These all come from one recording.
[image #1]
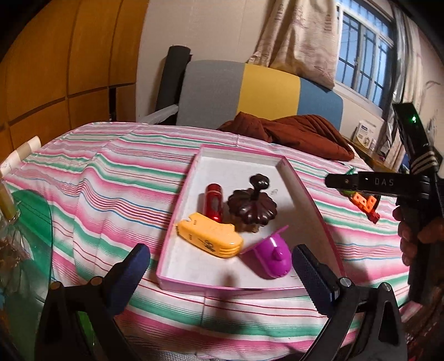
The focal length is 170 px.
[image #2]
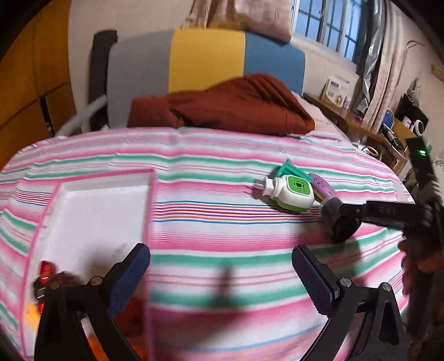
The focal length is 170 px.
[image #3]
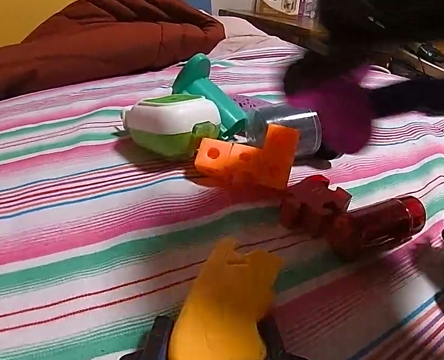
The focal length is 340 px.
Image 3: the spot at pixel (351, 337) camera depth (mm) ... 123
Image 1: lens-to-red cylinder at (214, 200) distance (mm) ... 214
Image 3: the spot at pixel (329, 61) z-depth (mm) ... 123
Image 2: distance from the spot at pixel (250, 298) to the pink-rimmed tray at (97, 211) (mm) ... 226
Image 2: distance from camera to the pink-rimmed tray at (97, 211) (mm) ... 196
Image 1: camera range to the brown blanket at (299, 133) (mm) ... 537
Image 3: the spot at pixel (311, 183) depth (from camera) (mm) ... 201
